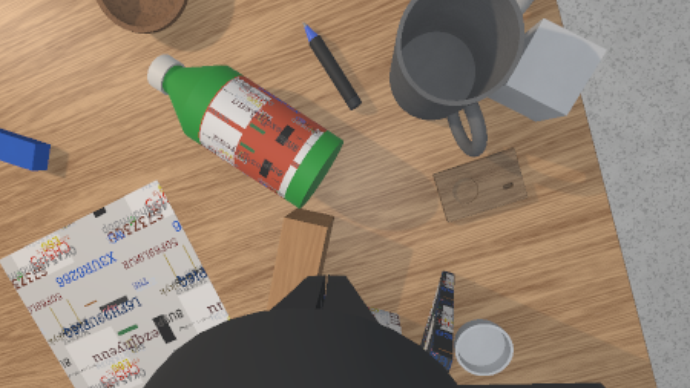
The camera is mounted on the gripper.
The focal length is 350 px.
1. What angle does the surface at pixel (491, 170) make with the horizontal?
0°
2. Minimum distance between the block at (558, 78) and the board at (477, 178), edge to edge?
29 mm
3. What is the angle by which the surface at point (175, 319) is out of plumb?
90°
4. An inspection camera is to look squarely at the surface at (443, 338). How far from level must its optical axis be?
0°
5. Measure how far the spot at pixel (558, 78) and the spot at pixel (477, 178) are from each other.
95 mm
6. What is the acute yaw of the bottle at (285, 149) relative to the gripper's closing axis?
34°
